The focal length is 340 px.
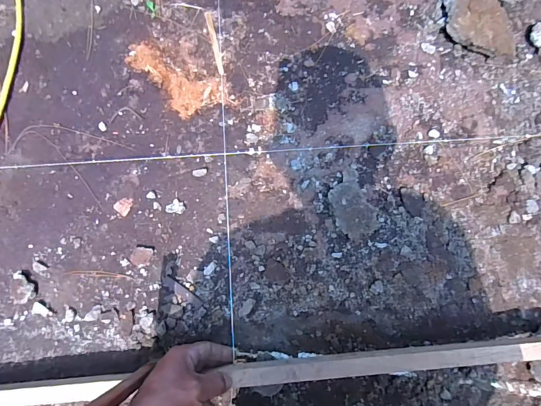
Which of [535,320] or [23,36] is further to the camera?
[23,36]

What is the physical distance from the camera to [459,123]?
0.530 m

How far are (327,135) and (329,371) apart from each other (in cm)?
33.0

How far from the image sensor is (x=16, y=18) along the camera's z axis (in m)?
0.564

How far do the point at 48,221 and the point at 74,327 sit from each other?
158mm

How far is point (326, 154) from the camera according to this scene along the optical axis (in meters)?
0.525

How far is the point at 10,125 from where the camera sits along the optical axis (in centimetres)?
53.3

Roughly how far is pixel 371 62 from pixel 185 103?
0.305 metres

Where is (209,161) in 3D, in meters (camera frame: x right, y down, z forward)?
(-0.092, -0.063, 0.523)

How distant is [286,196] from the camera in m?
0.515

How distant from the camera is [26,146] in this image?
1.739 feet

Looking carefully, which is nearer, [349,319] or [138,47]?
[349,319]

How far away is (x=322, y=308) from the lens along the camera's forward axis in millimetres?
497

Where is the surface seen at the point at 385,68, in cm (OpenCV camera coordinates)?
(18.5, -21.5, 55.0)

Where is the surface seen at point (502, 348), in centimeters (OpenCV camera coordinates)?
(29.2, 18.4, 43.6)

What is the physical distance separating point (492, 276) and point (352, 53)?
1.311 ft

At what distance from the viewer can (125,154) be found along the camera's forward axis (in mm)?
527

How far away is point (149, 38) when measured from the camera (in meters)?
0.568

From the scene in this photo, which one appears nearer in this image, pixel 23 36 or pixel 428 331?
pixel 428 331

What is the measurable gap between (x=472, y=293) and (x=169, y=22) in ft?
2.076

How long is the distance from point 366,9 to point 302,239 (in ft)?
1.284
